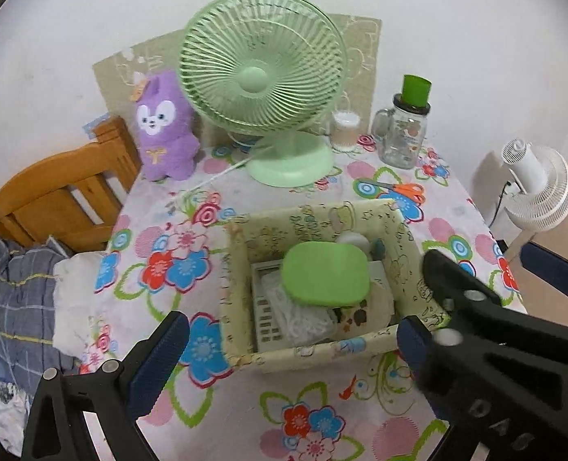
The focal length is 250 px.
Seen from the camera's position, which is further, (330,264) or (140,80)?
(140,80)

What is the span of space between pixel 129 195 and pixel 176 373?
0.39 meters

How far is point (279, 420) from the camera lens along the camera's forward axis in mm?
216

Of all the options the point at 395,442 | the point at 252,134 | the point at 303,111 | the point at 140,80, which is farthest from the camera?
the point at 140,80

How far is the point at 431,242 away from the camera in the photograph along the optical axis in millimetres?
344

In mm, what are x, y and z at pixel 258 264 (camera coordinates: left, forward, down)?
(33, 312, 43)

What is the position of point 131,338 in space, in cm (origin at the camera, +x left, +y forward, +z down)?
(21.5, 27.9, 14.7)

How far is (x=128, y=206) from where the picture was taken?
0.45m

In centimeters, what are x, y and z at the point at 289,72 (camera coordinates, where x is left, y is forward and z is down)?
(-0.4, 24.0, -17.8)

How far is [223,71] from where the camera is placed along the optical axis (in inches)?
9.50

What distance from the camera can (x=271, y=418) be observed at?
218 millimetres

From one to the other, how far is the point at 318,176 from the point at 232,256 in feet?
0.84

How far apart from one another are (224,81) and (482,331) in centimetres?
31.6

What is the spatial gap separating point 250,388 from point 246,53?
14.64 inches

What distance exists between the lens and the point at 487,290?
0.215 feet

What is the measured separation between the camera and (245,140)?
0.53 m

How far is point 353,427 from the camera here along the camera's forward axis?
20.3 cm

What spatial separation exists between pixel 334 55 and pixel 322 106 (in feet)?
0.25

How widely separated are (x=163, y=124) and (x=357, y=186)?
374 millimetres

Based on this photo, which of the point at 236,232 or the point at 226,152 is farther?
the point at 226,152

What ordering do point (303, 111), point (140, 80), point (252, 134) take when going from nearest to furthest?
point (303, 111), point (252, 134), point (140, 80)

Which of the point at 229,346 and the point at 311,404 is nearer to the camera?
the point at 229,346

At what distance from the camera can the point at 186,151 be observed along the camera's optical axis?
443mm
